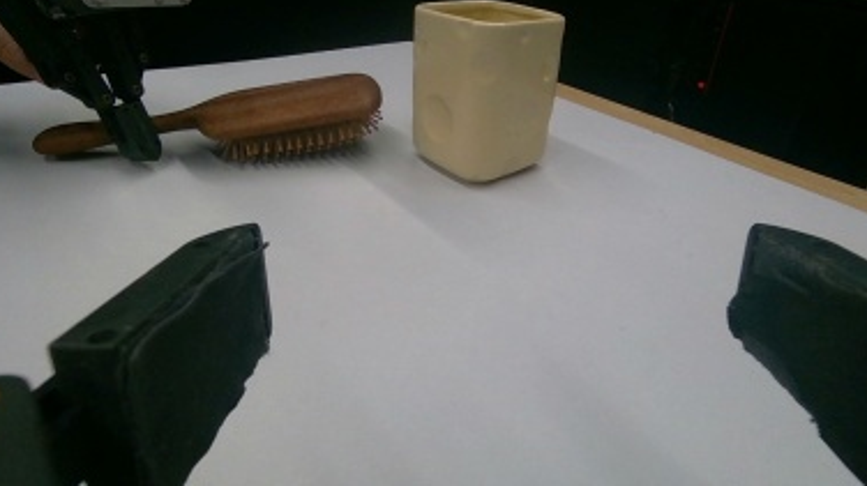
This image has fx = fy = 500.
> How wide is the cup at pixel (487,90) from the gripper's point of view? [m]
Around 0.097 m across.
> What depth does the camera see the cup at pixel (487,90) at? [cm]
Somewhere near 31.2 cm.
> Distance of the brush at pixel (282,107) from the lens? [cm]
Estimated at 35.5 cm.
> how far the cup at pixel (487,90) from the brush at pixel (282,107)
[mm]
Approximately 149 mm.
